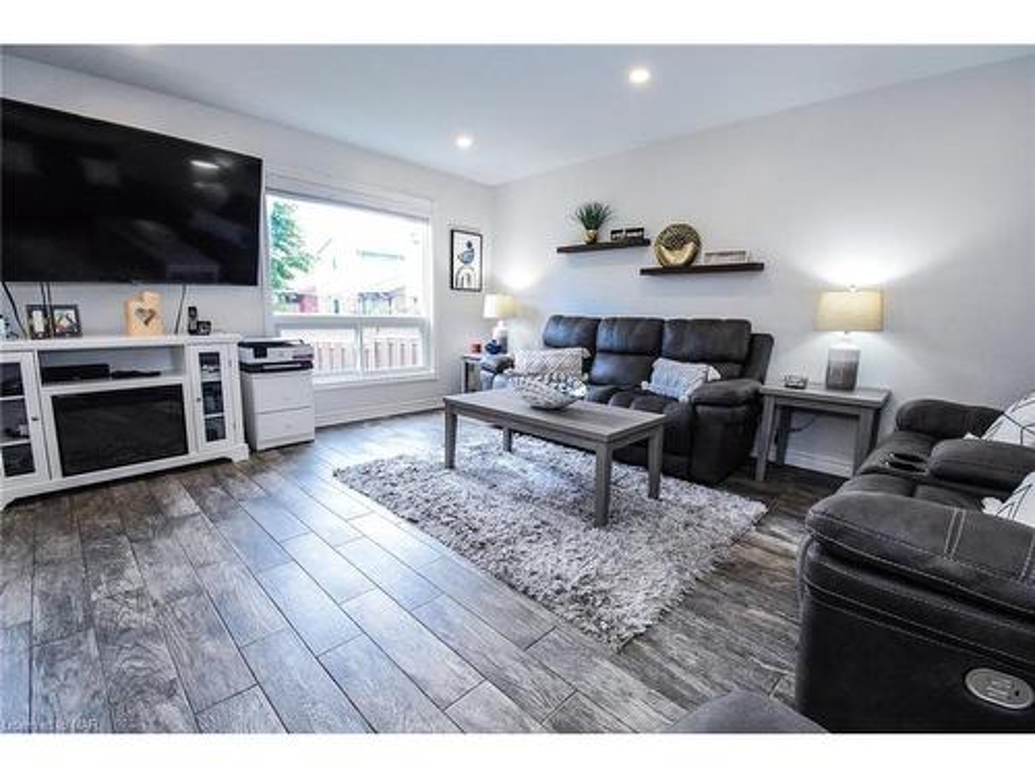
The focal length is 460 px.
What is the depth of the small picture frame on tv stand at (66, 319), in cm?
266.2
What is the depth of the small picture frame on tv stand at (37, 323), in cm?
253.3
